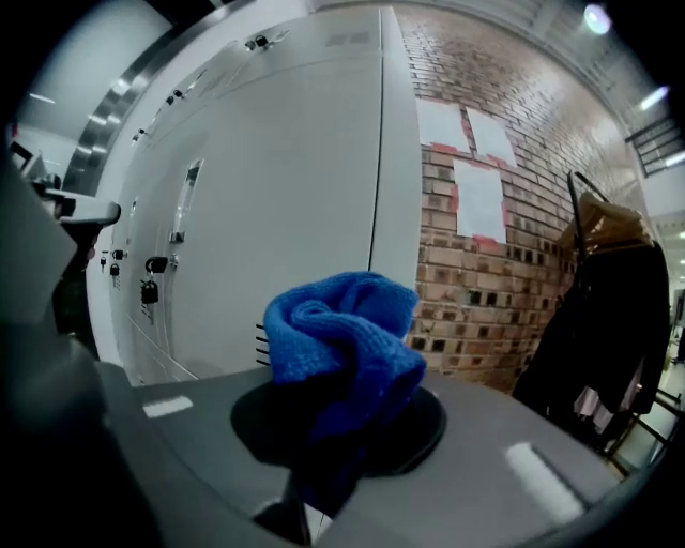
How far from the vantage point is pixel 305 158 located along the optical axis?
0.112 m

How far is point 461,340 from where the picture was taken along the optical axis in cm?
47.7

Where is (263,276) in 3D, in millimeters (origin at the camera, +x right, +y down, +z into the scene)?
(-61, 2, 117)

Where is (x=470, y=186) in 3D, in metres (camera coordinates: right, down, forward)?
(0.467, -0.319, 0.463)

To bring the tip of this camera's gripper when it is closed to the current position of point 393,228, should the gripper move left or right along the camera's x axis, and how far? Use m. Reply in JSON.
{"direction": "right", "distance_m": 0.039}

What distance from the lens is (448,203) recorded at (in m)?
0.482

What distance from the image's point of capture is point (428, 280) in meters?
0.501

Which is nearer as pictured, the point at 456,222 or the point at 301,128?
the point at 301,128

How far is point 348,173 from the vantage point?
106mm

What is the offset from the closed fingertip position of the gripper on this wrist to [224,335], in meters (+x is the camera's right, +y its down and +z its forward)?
(-0.104, 0.005, 0.019)

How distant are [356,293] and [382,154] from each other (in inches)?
4.00

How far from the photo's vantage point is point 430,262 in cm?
49.9

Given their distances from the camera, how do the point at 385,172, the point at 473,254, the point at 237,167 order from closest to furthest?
1. the point at 385,172
2. the point at 237,167
3. the point at 473,254

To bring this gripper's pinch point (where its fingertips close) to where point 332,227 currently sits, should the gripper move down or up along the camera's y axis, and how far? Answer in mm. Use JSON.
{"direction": "up", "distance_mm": 84}

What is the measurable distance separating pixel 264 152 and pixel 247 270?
108 mm

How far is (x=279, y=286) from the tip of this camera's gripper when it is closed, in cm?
5.9

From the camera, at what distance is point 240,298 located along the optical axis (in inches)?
4.76

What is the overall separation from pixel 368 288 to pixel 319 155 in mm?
108

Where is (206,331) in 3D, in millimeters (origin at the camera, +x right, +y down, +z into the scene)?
(-140, 59, 130)

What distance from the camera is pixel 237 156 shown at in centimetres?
12.5

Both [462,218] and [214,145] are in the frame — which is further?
[462,218]

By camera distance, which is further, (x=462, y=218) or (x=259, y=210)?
(x=462, y=218)

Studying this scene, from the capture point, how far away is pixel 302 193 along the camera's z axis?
11.2 cm

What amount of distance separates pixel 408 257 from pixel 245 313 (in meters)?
0.131

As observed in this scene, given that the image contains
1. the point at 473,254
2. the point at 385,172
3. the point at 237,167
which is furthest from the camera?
the point at 473,254

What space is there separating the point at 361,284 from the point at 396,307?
25 mm

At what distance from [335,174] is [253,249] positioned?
86 millimetres
